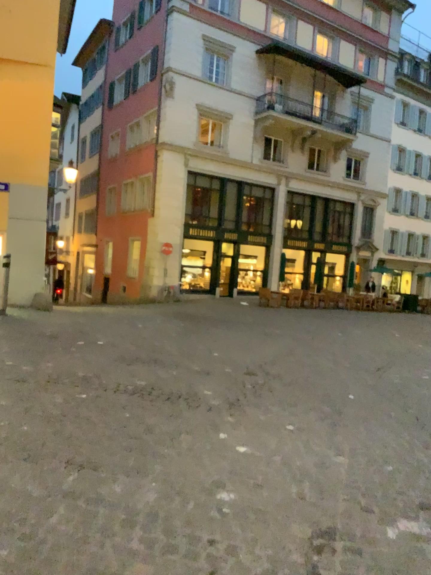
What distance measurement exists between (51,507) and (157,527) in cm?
55

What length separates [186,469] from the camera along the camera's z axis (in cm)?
298

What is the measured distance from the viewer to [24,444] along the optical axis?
313cm

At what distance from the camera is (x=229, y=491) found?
2742 mm

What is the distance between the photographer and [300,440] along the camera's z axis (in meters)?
3.64

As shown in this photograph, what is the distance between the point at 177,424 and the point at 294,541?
161cm

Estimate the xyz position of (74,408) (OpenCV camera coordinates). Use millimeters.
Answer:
(-1147, 1041, 3914)

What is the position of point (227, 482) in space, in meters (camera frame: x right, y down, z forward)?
(0.07, 1.20, 2.85)

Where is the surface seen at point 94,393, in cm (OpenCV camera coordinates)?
(-110, 102, 439)

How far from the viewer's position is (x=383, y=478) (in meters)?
3.04

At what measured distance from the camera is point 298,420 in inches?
161

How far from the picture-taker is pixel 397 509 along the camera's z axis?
8.67 feet

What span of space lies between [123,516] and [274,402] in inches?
93.8

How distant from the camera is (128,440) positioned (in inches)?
132

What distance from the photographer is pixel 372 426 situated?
4.01 metres
